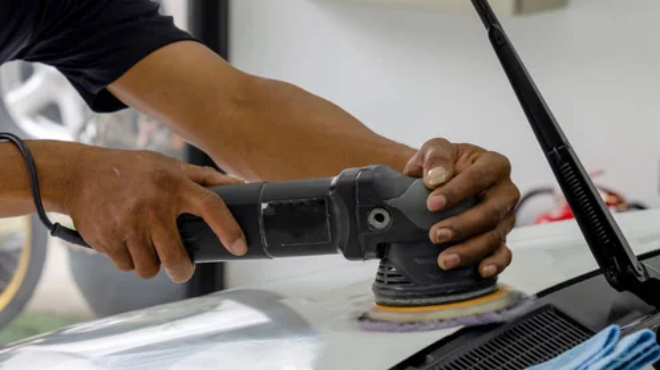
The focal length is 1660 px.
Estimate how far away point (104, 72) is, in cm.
202.8
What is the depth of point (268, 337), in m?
1.483
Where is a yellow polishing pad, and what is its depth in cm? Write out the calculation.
Location: (445, 309)
Endpoints: (365, 317), (521, 297)
Size in pixels = sqrt((521 - 365)**2 + (317 - 297)**2) = 157 px
True size ~ 14.3 cm
Distance = focal length * true size / size in pixels = 1660 * 14.3 / 157 = 151.2 cm
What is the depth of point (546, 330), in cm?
146.8
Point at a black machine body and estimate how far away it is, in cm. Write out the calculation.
Location: (345, 231)
Endpoints: (183, 215), (494, 279)
Size in pixels = sqrt((494 - 183)**2 + (279 - 215)**2) = 318 px
True size ~ 28.9 cm
Distance = focal length * true size / size in pixels = 1660 * 28.9 / 318 = 150.9 cm
